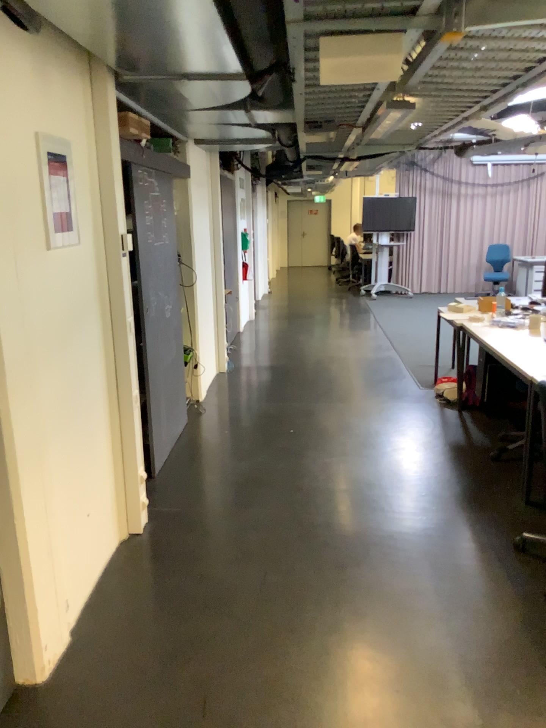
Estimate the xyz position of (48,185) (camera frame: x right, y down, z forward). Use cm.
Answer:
(-80, -61, 214)

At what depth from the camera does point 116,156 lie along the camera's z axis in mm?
2762

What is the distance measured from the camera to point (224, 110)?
3395mm

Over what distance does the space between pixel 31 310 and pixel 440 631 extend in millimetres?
1934

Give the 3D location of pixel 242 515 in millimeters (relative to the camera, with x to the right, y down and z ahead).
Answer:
(-164, 867, 3279)

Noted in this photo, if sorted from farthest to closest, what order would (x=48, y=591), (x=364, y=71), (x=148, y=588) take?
1. (x=148, y=588)
2. (x=48, y=591)
3. (x=364, y=71)

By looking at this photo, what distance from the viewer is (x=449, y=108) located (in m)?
3.25

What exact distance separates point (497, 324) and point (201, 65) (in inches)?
121

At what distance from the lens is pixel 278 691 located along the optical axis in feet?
6.74

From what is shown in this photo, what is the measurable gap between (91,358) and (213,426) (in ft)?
6.91

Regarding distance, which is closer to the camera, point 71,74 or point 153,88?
point 71,74

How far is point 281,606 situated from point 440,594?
26.8 inches

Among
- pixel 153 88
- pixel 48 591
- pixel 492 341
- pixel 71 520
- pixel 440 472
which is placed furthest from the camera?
pixel 492 341

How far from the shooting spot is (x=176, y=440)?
167 inches

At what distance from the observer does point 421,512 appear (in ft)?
10.7

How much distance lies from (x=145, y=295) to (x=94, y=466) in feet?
4.34

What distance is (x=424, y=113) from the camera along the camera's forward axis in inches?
134

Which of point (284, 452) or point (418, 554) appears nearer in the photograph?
point (418, 554)

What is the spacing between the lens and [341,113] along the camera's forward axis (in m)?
3.22

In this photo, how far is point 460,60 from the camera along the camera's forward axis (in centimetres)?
226

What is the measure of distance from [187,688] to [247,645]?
29cm

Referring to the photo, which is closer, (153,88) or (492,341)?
(153,88)

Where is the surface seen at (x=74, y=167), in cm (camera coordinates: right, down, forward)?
(-79, -76, 241)
